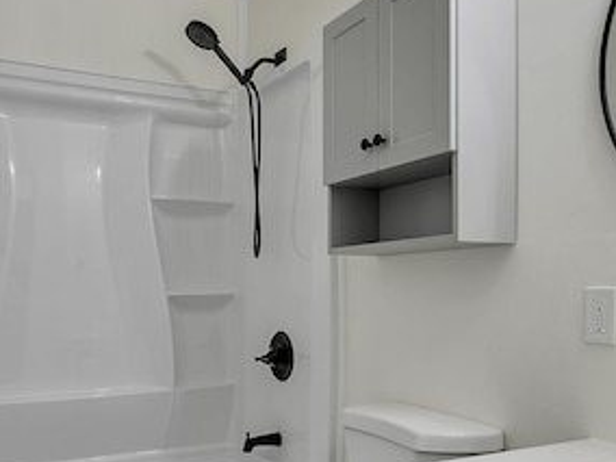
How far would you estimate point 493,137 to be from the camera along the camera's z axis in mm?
1492

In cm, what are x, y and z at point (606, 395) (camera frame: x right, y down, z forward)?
(59, 33, 127)

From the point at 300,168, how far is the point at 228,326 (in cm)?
85

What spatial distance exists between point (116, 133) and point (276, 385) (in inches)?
48.0

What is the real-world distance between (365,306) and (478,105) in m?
0.78

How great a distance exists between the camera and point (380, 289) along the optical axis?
1.96 metres

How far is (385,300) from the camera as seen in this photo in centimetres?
194

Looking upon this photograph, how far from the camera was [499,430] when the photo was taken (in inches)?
58.3

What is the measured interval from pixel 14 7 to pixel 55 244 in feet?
2.96

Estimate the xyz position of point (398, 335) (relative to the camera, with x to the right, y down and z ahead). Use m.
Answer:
(0.26, 0.31, 1.87)

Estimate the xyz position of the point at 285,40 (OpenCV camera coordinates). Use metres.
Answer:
(-0.09, -0.72, 2.55)

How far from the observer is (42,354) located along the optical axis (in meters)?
2.42

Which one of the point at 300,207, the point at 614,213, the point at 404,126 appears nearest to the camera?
the point at 614,213

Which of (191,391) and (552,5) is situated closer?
(552,5)

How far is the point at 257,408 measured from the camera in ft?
8.75

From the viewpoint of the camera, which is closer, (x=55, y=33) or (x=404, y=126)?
(x=404, y=126)

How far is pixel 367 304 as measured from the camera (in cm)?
202

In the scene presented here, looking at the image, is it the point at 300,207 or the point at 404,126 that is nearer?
the point at 404,126

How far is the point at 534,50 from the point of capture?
150 cm

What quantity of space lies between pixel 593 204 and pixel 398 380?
0.77 metres

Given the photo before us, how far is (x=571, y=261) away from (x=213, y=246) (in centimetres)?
173

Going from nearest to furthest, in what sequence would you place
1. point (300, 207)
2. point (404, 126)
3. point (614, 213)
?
point (614, 213), point (404, 126), point (300, 207)

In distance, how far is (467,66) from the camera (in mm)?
1466
